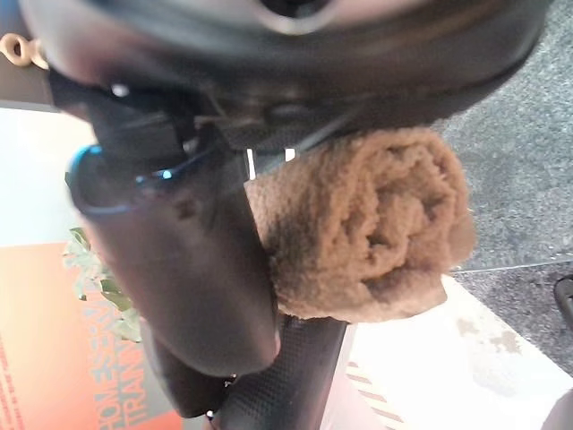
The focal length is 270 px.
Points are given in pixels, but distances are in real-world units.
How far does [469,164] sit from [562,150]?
0.14 m

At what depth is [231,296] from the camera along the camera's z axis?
2.74 inches

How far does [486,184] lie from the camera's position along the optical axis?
51.0 centimetres

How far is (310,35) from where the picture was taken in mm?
40

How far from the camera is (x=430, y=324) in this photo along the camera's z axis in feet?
2.09

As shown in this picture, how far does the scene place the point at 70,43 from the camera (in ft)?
0.14

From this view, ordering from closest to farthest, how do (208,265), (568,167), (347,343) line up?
1. (208,265)
2. (347,343)
3. (568,167)

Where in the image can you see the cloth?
(367,224)

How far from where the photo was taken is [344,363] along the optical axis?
0.539 ft

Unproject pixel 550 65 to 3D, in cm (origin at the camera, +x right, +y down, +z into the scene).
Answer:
(42.6, -25.3, 42.2)

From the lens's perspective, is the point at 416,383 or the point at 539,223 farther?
the point at 416,383

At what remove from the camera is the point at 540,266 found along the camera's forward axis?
17.85 inches

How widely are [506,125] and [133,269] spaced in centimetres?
62.9

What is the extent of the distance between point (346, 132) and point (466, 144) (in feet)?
1.99

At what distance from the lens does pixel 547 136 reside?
1.416 ft

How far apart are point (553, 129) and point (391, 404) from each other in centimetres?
74.8

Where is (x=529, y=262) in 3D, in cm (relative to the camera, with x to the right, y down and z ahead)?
(42.4, 6.7, 46.5)

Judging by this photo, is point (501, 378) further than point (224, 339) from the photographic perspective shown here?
Yes
